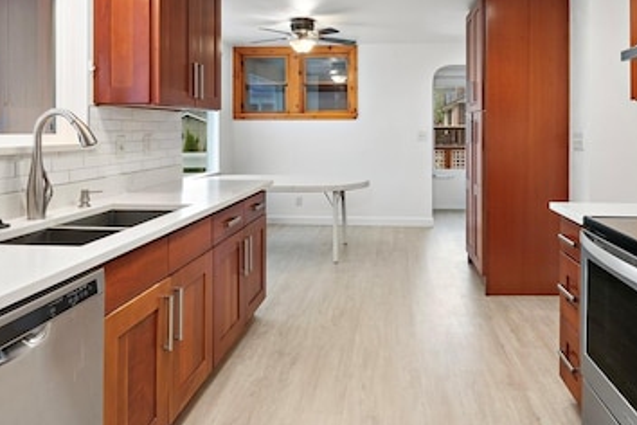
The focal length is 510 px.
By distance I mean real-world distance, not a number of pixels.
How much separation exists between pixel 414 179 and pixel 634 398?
525 centimetres

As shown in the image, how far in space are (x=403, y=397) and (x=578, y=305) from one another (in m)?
0.90

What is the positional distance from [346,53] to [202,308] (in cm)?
497

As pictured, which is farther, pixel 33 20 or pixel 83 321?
pixel 33 20

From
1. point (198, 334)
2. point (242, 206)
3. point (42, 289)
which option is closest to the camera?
point (42, 289)

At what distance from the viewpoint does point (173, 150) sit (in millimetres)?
3581

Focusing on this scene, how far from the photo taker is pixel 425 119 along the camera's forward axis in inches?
258

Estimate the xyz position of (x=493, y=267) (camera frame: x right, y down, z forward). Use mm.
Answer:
(1351, 409, 3867)

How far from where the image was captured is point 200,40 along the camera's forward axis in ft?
10.5

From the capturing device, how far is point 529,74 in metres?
3.70

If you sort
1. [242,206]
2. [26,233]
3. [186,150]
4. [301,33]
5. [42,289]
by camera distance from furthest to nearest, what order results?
[186,150]
[301,33]
[242,206]
[26,233]
[42,289]

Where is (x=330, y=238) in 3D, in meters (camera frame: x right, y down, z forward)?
(0.16, 0.28, 6.08)

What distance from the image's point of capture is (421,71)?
254 inches

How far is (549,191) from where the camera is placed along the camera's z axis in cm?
380

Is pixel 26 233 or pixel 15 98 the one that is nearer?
pixel 26 233

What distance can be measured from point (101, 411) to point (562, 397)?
1925mm

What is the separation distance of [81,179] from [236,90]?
454 cm

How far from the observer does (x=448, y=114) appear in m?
8.43

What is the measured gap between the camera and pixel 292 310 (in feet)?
12.0

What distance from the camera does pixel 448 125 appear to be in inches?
330

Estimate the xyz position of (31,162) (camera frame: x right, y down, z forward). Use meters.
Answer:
(-1.15, -0.21, 2.16)

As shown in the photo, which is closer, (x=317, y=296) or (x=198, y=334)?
(x=198, y=334)

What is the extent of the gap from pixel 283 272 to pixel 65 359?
128 inches
